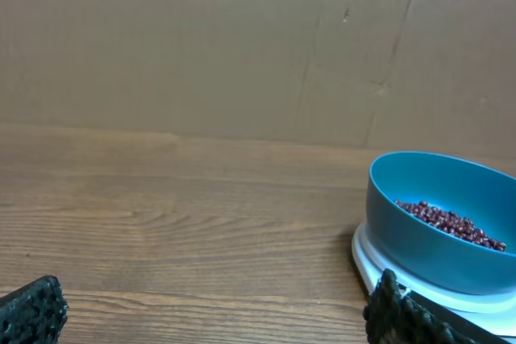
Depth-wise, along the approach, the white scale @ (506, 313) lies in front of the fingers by 128 mm.
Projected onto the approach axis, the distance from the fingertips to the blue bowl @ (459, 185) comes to 252 mm.
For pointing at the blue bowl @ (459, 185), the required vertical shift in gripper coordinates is down.
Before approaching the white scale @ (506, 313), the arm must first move 245 mm to the right and 153 mm down.
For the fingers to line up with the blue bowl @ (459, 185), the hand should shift 267 mm to the right.
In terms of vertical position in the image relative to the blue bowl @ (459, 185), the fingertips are further down.
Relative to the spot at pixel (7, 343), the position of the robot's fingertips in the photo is higher.
